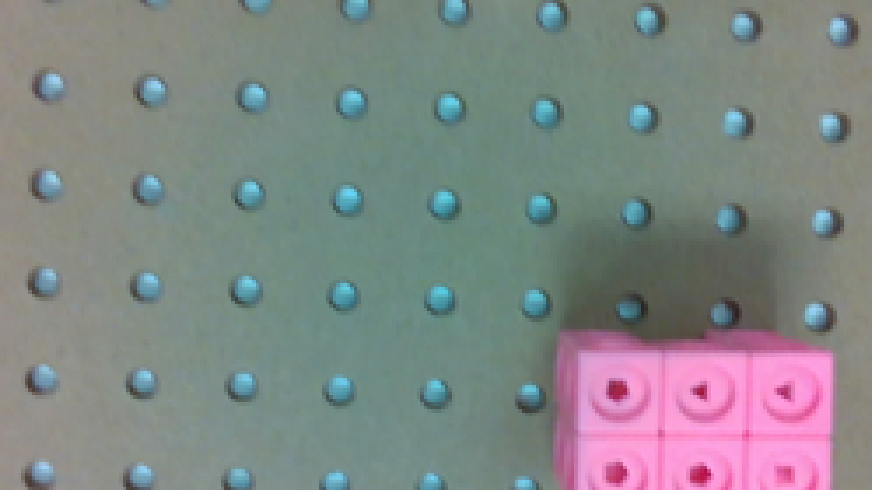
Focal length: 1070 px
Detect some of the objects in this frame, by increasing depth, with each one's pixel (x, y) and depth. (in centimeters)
- pink toy block: [607, 383]; 24.7 cm
- pink toy block: [705, 386]; 24.8 cm

